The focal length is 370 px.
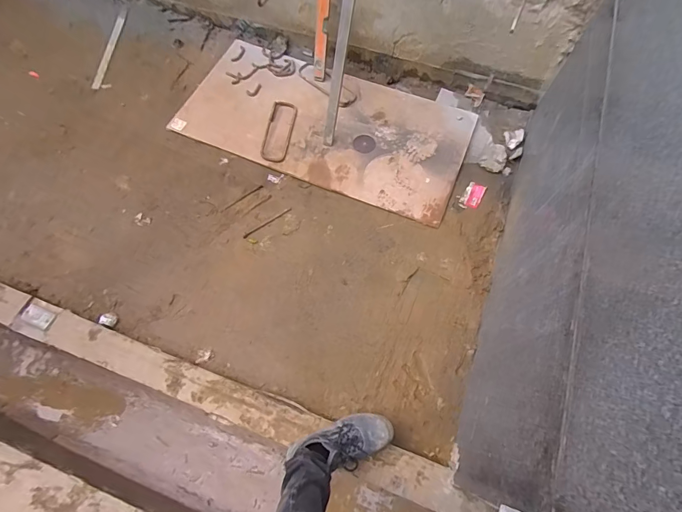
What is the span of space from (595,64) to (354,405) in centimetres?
124.9

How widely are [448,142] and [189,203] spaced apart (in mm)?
1126

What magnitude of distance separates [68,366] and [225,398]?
0.737 metres

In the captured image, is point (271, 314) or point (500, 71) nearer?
point (271, 314)

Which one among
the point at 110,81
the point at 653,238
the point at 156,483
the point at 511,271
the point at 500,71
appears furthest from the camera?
the point at 110,81

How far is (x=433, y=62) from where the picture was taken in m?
1.666

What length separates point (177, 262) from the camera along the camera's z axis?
1400 millimetres

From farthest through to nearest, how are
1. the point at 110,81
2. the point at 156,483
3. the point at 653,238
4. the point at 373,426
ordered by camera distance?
1. the point at 110,81
2. the point at 156,483
3. the point at 373,426
4. the point at 653,238

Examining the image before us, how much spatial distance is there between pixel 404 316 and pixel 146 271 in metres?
0.971

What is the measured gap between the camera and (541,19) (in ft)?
4.527

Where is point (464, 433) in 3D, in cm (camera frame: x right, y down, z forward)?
(35.6, 51.1, 106.9)

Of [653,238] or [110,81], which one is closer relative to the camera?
[653,238]

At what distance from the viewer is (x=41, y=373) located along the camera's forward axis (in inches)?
56.08

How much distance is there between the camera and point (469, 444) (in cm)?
101.7

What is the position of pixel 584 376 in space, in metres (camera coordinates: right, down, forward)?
(0.403, 0.200, 0.612)

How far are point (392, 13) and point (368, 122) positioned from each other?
0.444m

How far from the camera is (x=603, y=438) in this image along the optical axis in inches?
20.38

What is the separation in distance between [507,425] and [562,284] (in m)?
0.333

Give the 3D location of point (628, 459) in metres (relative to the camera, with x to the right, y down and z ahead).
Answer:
(0.358, 0.254, 0.461)

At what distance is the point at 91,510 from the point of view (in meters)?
1.086

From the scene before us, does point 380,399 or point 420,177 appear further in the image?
point 420,177

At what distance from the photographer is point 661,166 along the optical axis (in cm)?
60.1

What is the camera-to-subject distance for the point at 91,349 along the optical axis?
3.990 feet
